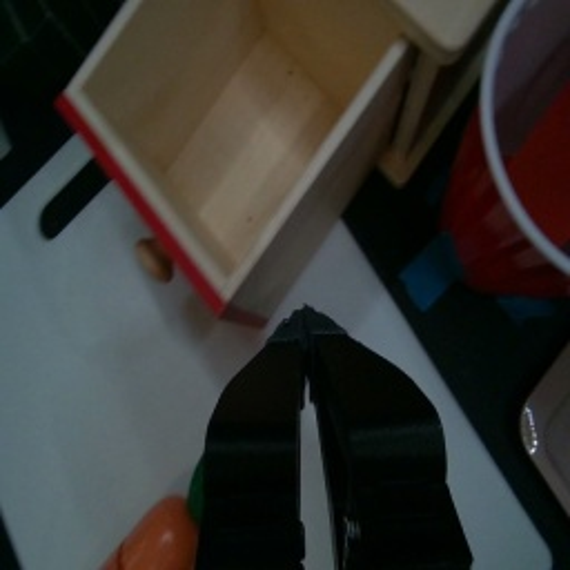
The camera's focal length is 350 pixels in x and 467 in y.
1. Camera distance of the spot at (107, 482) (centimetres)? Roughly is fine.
22 centimetres
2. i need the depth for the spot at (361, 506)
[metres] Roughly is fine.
0.07 metres
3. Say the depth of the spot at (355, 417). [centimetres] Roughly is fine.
8 centimetres
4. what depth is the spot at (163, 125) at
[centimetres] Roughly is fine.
21 centimetres
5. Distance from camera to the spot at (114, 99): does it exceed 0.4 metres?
no
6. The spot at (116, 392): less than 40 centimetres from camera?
yes
